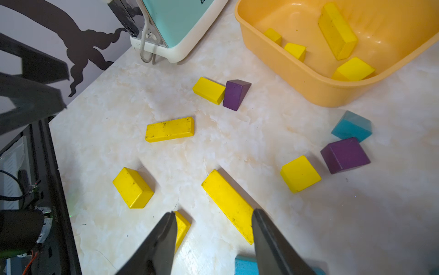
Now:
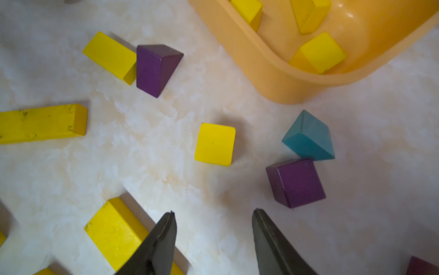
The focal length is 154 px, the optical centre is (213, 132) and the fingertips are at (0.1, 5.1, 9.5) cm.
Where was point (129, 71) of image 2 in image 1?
[220, 96]
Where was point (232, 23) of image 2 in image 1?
[288, 61]
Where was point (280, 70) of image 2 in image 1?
[325, 82]
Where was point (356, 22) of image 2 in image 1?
[385, 45]
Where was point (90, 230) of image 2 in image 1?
[205, 186]
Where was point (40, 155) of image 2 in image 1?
[169, 147]
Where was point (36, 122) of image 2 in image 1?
[170, 127]
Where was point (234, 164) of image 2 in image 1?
[295, 150]
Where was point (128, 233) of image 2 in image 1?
[228, 188]
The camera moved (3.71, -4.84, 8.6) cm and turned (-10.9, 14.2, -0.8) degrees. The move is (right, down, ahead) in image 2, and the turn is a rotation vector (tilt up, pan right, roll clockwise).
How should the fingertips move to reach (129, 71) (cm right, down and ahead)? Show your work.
Same point in image 1: (220, 96)
Lens distortion: small
Without the rotation = (220, 96) rotated by (10.9, -14.2, 0.8) degrees = (181, 62)
Parallax in x = 181 - 129 = 52 px
Pixels from centre = 181 - 213 = -32 px
Depth = (focal length × move right - pixels from centre × move ahead) / parallax = (154 × 3.71 - (-32) × 8.6) / 52 = (571.34 - (-275.2)) / 52 = 846.54 / 52 = 16.3 cm
Right of the camera ≈ -8.9 cm
Down from the camera ≈ -6.0 cm
From the fingertips = (right, down, depth) - fingertips = (-8.9, -6.0, 16.3) - (0.1, 5.1, 9.5) = (-9.0, -11.1, 6.8) cm
Would the fingertips close on that exact spot? no
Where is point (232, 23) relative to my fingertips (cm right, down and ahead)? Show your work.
Same point in image 1: (288, 61)
Lens distortion: small
Without the rotation = (288, 61) rotated by (10.9, -14.2, 0.8) degrees = (252, 31)
Parallax in x = 252 - 232 = 20 px
Pixels from centre = 252 - 213 = 39 px
Depth = (focal length × move right - pixels from centre × move ahead) / parallax = (154 × 3.71 - 39 × 8.6) / 20 = (571.34 - 335.4) / 20 = 235.94 / 20 = 11.8 cm
Right of the camera ≈ 1.4 cm
Down from the camera ≈ -7.7 cm
From the fingertips = (right, down, depth) - fingertips = (1.4, -7.7, 11.8) - (0.1, 5.1, 9.5) = (1.3, -12.8, 2.3) cm
Would the fingertips close on that exact spot? no
